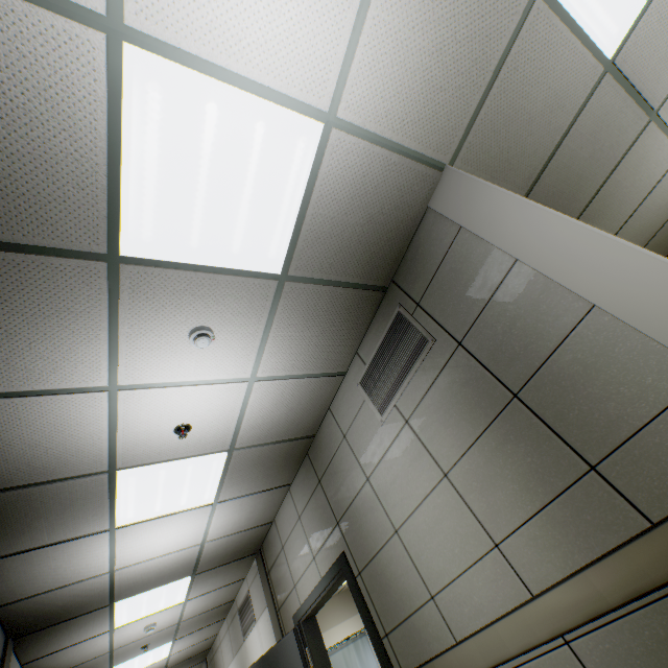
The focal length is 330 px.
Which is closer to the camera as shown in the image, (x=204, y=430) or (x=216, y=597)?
(x=204, y=430)

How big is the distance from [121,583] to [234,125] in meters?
5.29

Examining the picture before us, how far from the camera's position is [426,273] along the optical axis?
8.40 feet

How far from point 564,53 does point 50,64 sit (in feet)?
9.53

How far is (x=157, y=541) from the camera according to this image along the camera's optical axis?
3879 millimetres

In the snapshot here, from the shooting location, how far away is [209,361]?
2557mm

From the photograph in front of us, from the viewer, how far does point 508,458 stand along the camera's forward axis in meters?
2.01

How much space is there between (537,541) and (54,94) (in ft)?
10.3

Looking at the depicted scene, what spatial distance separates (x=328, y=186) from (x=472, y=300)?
1193mm

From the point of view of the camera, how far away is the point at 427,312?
2.55 meters

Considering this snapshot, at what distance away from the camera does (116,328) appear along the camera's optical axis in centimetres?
209

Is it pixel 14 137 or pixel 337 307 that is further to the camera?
pixel 337 307

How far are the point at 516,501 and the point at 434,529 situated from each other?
29.6 inches

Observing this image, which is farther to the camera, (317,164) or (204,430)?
(204,430)

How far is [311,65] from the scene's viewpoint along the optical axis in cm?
167

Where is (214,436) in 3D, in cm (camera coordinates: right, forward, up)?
(-113, 314, -97)

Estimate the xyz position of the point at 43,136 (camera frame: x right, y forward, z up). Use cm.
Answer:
(-123, 142, 84)

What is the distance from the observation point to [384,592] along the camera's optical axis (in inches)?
115

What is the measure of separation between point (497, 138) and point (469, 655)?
3517 millimetres

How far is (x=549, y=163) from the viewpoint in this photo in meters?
2.79

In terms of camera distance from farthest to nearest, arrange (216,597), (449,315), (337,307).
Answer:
1. (216,597)
2. (337,307)
3. (449,315)

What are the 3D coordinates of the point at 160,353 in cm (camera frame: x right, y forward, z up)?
(-121, 232, -13)

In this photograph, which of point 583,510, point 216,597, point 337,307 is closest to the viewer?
point 583,510
